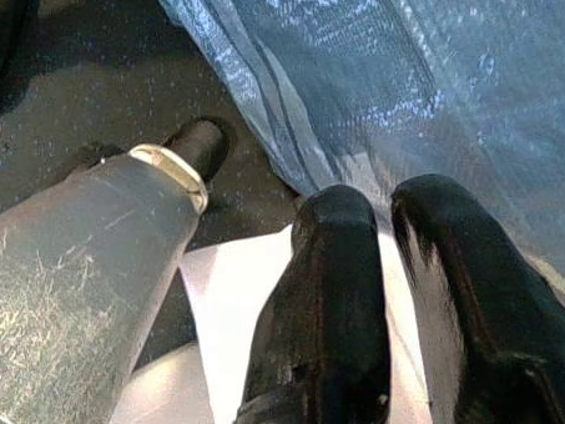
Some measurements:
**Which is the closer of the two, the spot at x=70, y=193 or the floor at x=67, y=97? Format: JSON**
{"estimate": "spot at x=70, y=193"}

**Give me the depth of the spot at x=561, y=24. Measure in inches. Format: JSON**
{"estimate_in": 5}

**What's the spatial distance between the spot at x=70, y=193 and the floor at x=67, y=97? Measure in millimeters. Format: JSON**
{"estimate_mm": 461}

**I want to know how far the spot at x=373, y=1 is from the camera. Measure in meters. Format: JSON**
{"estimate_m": 0.18}

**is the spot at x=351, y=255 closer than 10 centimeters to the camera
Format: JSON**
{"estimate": true}

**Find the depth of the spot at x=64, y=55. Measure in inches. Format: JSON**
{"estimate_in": 24}

